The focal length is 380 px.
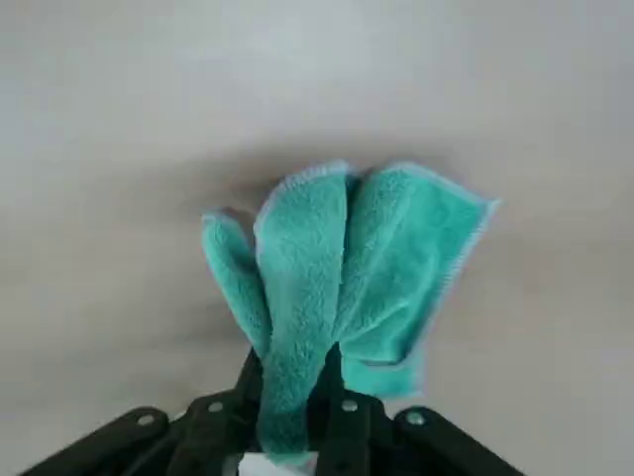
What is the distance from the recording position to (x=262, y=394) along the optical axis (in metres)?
0.116

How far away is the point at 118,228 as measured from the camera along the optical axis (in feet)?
0.669

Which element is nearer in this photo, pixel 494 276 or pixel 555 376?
pixel 494 276

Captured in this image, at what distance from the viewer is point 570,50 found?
0.186 m

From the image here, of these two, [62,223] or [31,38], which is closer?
[31,38]

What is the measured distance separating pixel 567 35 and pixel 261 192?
0.552ft

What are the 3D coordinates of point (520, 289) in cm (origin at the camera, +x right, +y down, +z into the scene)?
(12.0, 2.8, 22.7)

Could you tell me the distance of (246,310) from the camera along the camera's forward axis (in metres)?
0.137

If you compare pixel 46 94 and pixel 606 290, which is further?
pixel 606 290

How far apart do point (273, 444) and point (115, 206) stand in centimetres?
15.1

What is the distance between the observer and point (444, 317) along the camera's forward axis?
0.759 ft

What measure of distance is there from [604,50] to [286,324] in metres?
0.203

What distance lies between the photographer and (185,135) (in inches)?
7.48

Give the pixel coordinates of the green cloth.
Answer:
[348,269]

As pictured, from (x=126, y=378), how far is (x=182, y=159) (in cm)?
14.2

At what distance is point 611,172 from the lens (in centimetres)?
20.7

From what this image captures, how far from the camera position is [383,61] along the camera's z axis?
18.3cm

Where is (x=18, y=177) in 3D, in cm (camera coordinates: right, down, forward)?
(-15.3, -3.3, 19.3)
